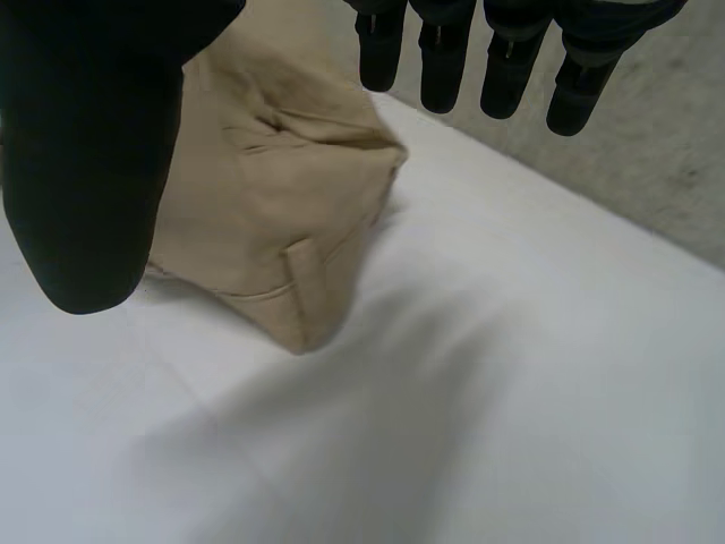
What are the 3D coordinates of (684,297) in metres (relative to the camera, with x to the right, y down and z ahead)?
(0.296, 0.027, 0.401)

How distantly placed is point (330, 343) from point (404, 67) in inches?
22.68

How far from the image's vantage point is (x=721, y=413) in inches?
10.58

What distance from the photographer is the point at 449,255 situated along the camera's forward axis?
1.089 feet

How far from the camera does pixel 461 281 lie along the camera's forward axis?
0.304 meters

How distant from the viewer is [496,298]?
0.299m

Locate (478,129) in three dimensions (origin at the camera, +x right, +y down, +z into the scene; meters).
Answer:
(0.171, -0.197, 0.633)

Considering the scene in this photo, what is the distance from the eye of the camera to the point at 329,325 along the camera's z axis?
9.04 inches

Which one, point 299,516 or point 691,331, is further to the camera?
point 691,331

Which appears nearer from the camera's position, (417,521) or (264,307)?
(417,521)

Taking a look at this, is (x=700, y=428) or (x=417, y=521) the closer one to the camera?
(x=417, y=521)

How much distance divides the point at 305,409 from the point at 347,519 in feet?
0.155

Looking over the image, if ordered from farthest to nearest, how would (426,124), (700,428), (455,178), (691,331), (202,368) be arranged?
(426,124) → (455,178) → (691,331) → (700,428) → (202,368)

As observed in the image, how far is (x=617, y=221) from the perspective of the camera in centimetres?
52.8

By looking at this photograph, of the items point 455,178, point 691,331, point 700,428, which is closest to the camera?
point 700,428

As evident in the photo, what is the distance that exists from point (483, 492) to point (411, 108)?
23.73 inches

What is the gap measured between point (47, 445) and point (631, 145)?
23.71 inches

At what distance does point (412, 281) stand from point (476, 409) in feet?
0.318

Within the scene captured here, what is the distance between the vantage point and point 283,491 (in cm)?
16.2

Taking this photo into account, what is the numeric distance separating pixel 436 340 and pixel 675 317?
9.56 inches

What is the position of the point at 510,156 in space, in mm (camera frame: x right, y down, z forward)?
(209, -154, 614)

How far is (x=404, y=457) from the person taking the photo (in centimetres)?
18.5

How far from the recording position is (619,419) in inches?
9.35
